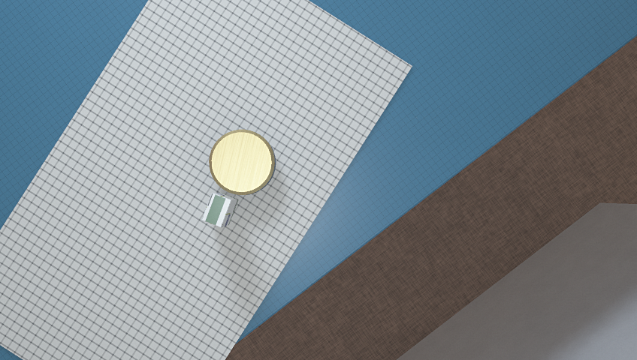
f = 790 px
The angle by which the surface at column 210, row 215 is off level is 0 deg.
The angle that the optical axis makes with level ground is 89 deg.
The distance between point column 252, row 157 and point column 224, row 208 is 87 mm.
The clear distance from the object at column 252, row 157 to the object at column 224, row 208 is 5 mm.
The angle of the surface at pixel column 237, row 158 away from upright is 90 deg.
